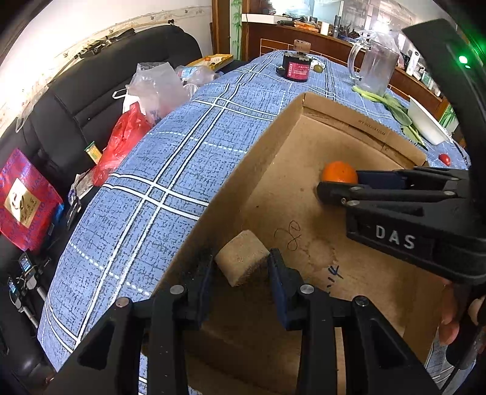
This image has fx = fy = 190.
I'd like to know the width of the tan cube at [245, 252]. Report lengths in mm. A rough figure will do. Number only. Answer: 30
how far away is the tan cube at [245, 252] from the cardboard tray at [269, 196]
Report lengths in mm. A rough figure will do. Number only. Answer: 67
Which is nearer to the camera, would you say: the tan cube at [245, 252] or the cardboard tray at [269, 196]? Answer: tan cube
